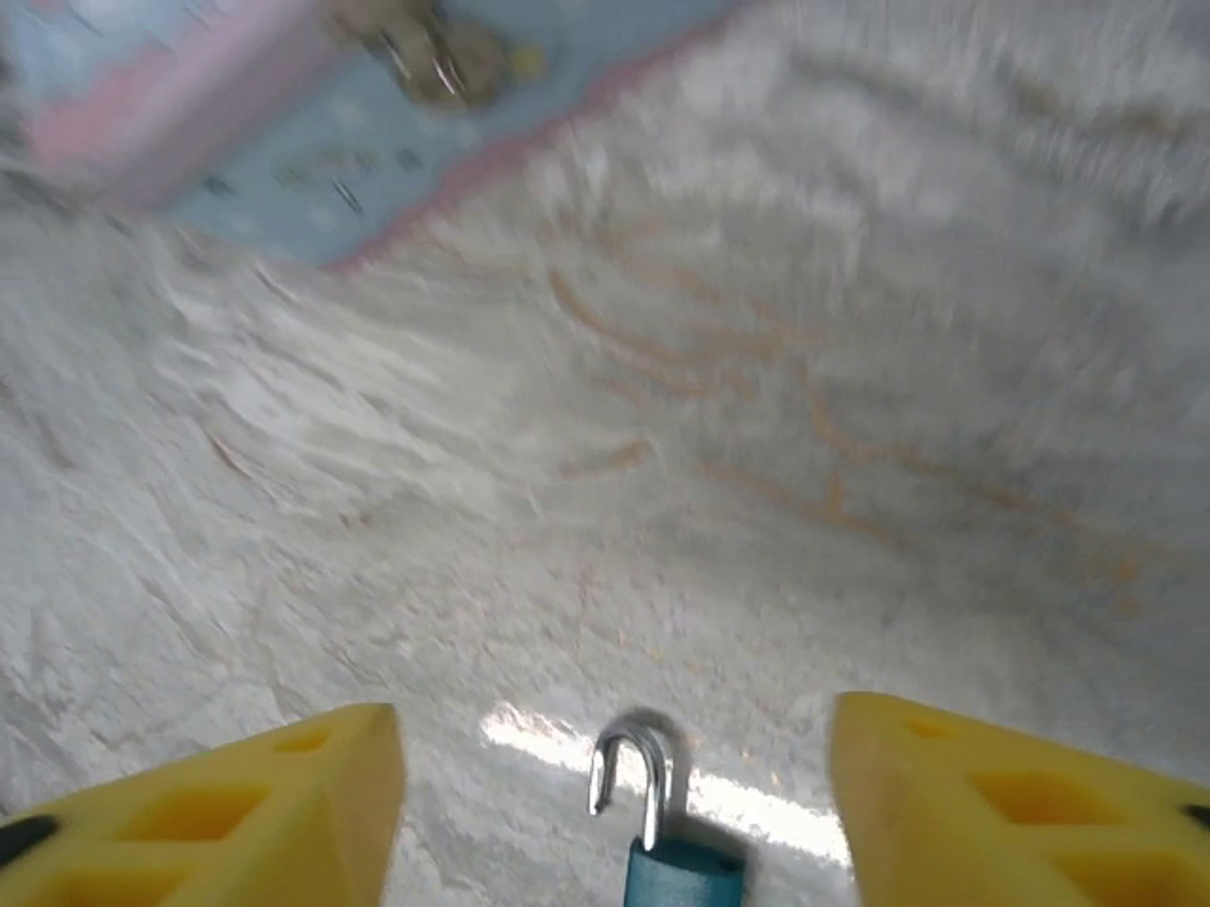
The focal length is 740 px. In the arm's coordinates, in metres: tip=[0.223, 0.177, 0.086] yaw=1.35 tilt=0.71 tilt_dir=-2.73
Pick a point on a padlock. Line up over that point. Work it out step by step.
Padlock: pixel (674, 879)
Where the gripper would land: (768, 652)
Error right in the image ≈ -0.020 m
Error up in the image ≈ -0.045 m
Image right, in the arm's axes = (cos(yaw), sin(yaw)) = (cos(1.35), sin(1.35)) = (0.219, 0.976)
Image up, in the arm's axes = (-sin(yaw), cos(yaw)) = (-0.976, 0.219)
Move = error right · image right + error up · image up = -0.020 · (0.219, 0.976) + (-0.045) · (-0.976, 0.219) = (0.040, -0.029) m
Target = tip + move = (0.223, 0.177) + (0.040, -0.029) = (0.263, 0.148) m
Length of the move = √(0.040² + (-0.029)²) = 0.049 m
Lined up to begin with (within 0.02 m)? 0.049 ≥ 0.02, so no
